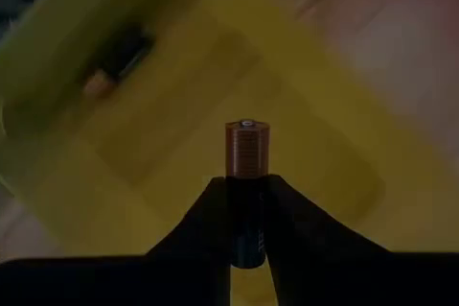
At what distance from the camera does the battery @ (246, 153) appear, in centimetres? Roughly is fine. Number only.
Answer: 10
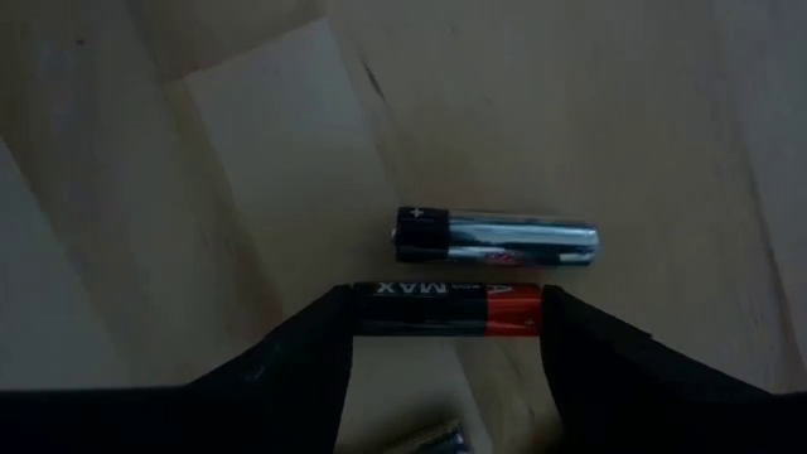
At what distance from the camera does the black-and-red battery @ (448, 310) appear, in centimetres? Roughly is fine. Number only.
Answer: 10
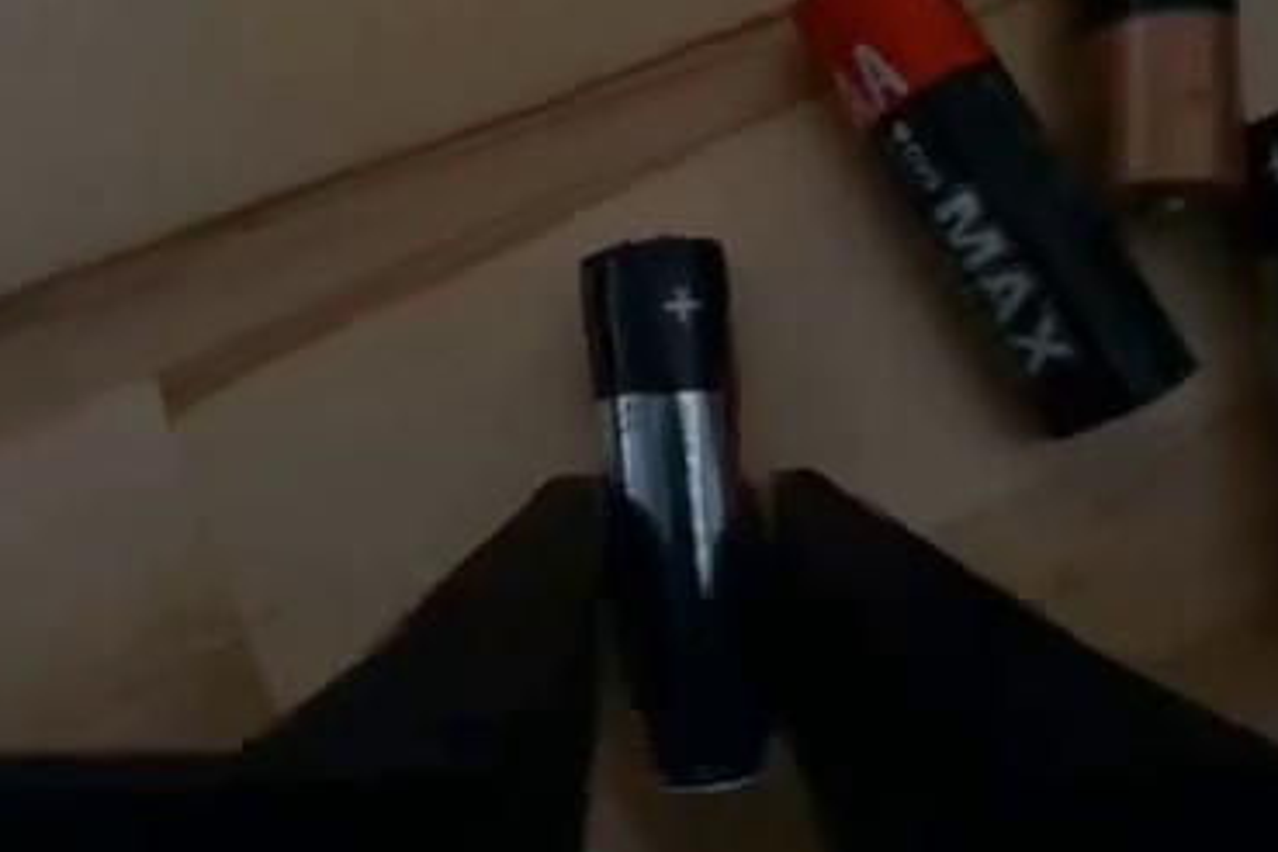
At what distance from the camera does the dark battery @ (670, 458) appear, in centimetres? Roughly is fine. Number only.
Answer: 10
